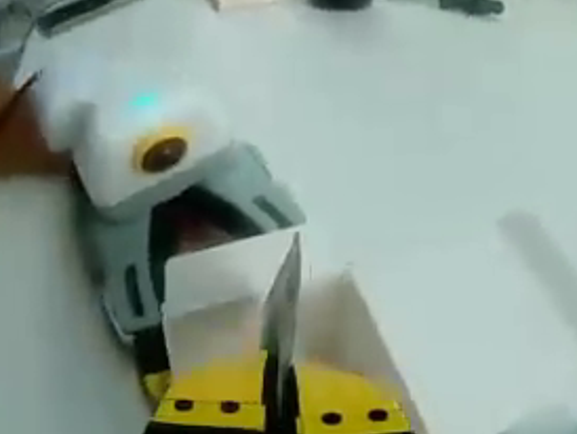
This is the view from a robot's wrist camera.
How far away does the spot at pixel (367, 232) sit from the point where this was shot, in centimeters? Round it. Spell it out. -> Twenty-eight centimetres
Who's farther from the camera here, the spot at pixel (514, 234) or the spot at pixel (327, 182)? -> The spot at pixel (327, 182)
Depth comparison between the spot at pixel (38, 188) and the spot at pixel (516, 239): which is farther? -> The spot at pixel (38, 188)
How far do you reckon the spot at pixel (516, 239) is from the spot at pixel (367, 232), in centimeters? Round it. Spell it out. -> Twelve centimetres
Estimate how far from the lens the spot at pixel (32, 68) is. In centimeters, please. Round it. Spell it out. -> Forty-four centimetres
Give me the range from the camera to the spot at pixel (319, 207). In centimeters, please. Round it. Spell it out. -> Thirty centimetres
